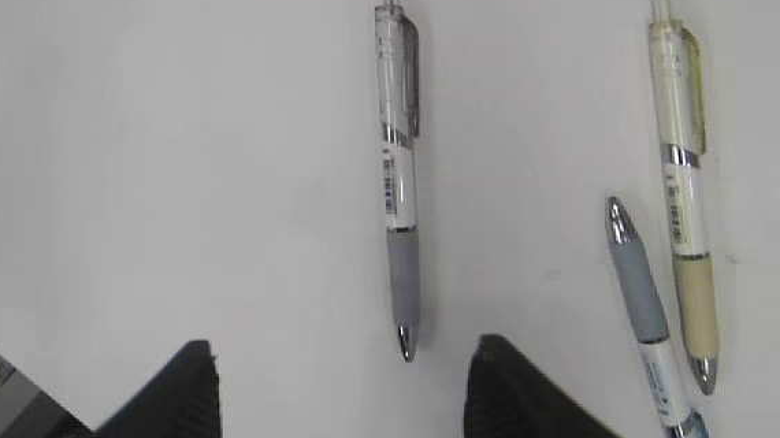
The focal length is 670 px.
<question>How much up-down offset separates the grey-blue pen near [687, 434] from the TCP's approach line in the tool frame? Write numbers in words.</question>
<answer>Down: eleven centimetres.</answer>
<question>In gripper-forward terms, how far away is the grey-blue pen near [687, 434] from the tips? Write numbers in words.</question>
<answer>Ten centimetres.</answer>
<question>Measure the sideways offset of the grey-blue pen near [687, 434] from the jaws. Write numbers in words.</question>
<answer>Right: thirteen centimetres.</answer>
